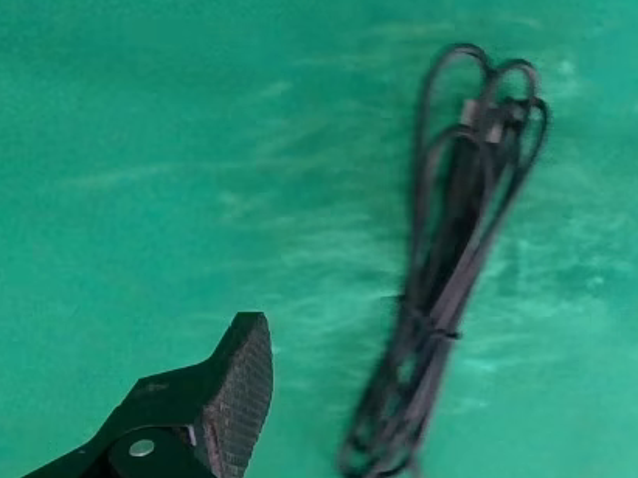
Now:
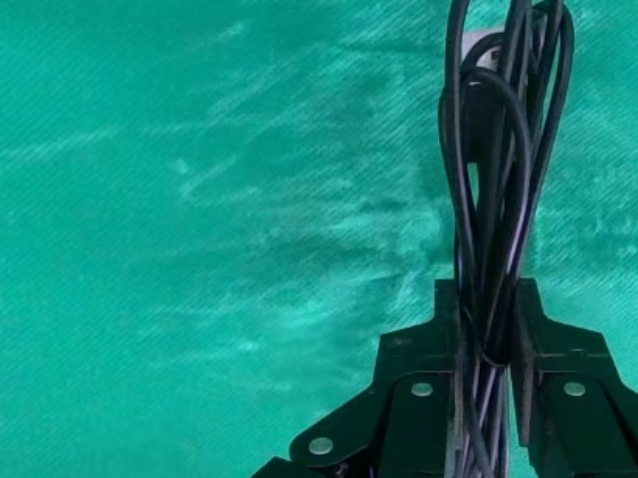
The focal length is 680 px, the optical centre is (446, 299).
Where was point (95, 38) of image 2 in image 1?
[163, 88]
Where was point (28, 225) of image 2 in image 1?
[95, 241]
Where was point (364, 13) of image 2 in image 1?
[387, 77]
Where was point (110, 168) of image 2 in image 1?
[168, 196]
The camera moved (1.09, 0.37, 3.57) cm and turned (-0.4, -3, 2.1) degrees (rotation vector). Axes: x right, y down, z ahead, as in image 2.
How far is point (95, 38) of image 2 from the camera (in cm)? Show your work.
Same point in image 1: (163, 88)
Lens distortion: small
With the camera's turn undone = (163, 88) rotated by (0.4, 3, -2.1) degrees = (196, 97)
Shift in x = 196 − 95 = 101 px
Pixels from centre = 196 − 446 = -250 px
Depth = (focal length × move right − pixels from centre × move ahead) ÷ shift = (680 × 1.09 − (-250) × 3.57) ÷ 101 = (741.2 − (-892.5)) ÷ 101 = 1633.7 ÷ 101 = 16.2 cm
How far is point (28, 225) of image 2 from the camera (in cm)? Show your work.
Same point in image 1: (95, 241)
Lens distortion: small
With the camera's turn undone = (95, 241) rotated by (0.4, 3, -2.1) degrees = (137, 250)
Shift in x = 137 − 28 = 109 px
Pixels from centre = 137 − 446 = -309 px
Depth = (focal length × move right − pixels from centre × move ahead) ÷ shift = (680 × 1.09 − (-309) × 3.57) ÷ 109 = (741.2 − (-1103.13)) ÷ 109 = 1844.33 ÷ 109 = 16.9 cm
